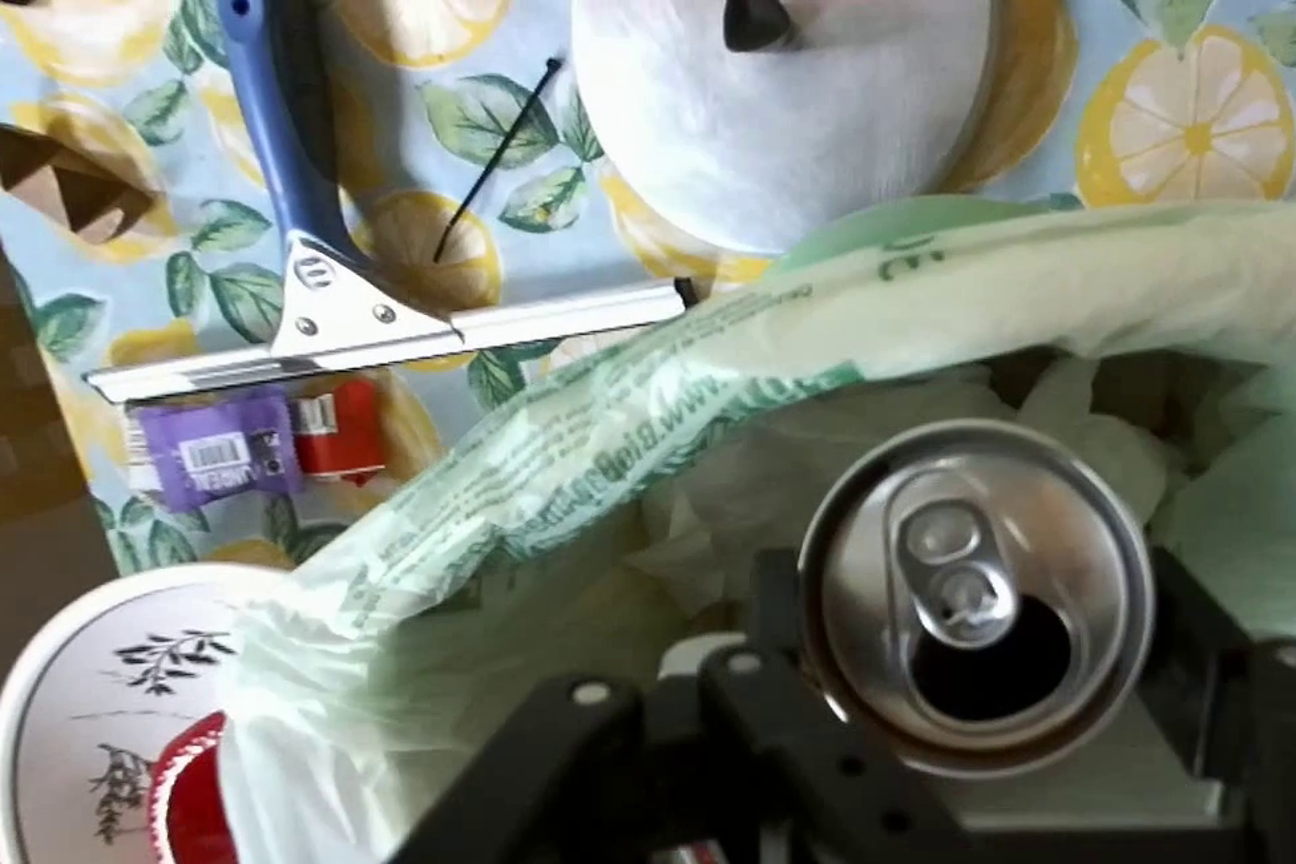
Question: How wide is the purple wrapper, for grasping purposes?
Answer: 4.0 centimetres

